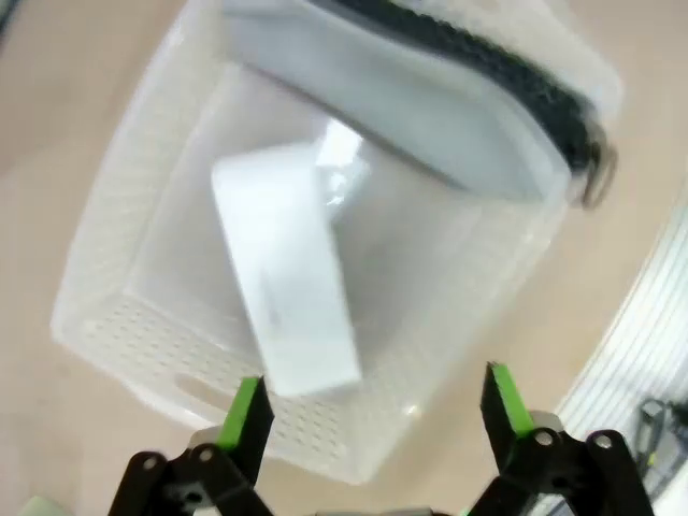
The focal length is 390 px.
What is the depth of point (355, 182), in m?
0.24
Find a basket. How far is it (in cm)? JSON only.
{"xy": [128, 321], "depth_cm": 22.7}
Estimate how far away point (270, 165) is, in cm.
17.2
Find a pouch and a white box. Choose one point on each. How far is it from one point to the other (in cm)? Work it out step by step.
Pouch: pixel (398, 102), depth ≈ 17.2 cm
White box: pixel (290, 269), depth ≈ 18.7 cm
Gap in the image plane ≈ 9.4 cm
Depth gap = 18.7 − 17.2 = 1.5 cm
Distance = √(gap in the image plane² + depth gap²) = √(9.4² + 1.5²) = 9.5 cm
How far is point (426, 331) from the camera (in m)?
0.24
